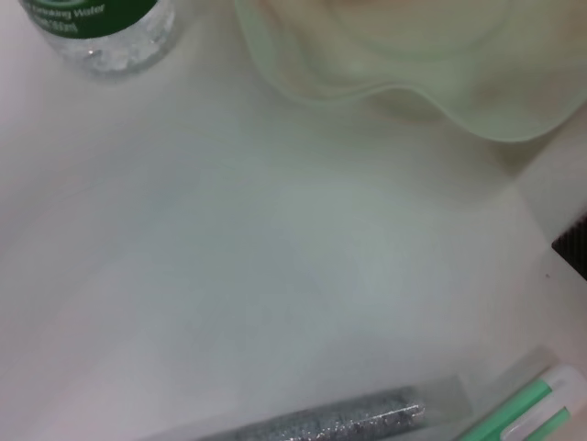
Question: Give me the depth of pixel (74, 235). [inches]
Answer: 8.8 in

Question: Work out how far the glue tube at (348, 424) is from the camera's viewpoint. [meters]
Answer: 0.189 m

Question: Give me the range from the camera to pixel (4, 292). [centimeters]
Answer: 21.6 cm

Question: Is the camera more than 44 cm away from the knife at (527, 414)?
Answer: no

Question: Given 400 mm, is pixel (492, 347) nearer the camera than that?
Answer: yes

